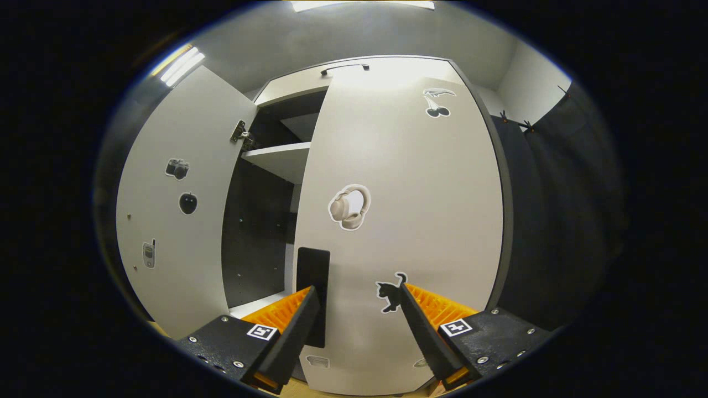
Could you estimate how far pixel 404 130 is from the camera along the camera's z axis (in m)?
0.210

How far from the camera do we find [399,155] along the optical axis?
203 millimetres

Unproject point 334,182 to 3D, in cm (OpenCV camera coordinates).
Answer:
(-2.5, -2.9, 21.2)

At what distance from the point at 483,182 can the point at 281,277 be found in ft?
2.033

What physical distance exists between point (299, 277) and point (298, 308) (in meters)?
0.048

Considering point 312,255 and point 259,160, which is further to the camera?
point 259,160

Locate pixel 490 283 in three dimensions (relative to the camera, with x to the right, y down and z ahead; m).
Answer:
(0.163, 0.109, 0.145)

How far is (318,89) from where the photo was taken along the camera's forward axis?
29.8 cm

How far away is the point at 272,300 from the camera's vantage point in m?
0.420

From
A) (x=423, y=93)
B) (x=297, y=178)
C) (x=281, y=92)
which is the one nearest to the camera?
(x=423, y=93)

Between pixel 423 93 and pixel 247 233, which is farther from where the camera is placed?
pixel 247 233

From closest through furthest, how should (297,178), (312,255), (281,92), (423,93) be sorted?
(312,255), (423,93), (281,92), (297,178)

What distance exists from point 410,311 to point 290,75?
23.18 inches

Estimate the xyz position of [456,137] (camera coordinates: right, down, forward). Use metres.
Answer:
(0.134, -0.100, 0.192)

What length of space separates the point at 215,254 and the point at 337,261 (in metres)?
0.289

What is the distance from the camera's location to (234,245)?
1.099 ft

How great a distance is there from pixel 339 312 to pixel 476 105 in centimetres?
40.0

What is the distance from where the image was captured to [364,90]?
0.798 feet

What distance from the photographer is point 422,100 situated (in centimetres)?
21.7

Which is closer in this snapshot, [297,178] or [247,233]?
[247,233]

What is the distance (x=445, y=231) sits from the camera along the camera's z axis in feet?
0.567

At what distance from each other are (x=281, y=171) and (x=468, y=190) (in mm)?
434

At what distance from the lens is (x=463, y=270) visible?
6.24 inches
